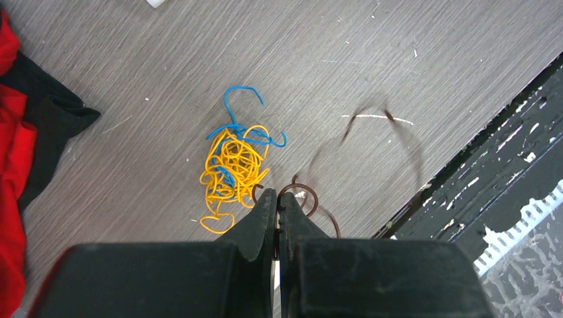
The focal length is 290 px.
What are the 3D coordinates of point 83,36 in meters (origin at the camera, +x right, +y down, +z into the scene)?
(-0.190, -0.120, 0.273)

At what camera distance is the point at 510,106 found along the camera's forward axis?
0.31m

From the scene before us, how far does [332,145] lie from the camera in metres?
0.31

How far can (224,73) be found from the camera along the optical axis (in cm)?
28.7

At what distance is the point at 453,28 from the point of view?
289mm

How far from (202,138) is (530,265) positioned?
1.381 feet

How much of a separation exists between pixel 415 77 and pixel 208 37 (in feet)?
0.71

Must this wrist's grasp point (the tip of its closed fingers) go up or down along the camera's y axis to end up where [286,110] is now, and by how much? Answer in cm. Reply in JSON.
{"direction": "up", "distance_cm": 7.0}

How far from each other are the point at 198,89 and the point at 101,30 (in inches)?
4.12

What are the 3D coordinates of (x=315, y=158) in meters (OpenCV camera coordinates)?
(0.037, -0.003, 0.312)

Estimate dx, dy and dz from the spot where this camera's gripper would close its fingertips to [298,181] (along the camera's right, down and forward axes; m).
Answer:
(0.021, 0.005, 0.167)

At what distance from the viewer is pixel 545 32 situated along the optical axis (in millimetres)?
294

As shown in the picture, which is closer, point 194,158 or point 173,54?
point 173,54

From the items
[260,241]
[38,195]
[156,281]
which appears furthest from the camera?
[38,195]

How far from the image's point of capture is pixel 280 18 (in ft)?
0.91

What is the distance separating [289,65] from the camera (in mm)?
289

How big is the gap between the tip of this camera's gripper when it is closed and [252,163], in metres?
0.14

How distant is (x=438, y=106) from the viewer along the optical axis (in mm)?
306

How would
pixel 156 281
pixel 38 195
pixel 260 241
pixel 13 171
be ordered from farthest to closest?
pixel 38 195
pixel 13 171
pixel 260 241
pixel 156 281

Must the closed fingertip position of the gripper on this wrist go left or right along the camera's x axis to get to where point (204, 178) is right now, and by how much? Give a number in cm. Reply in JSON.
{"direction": "left", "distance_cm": 8.0}

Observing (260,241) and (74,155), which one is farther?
(74,155)

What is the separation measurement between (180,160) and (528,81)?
1.255ft

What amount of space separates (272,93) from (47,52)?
0.22m

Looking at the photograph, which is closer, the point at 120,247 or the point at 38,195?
the point at 120,247

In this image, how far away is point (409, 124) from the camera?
30.8cm

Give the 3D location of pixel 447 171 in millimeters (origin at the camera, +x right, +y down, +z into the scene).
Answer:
(189, 12, 324)

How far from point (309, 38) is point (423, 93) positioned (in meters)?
0.13
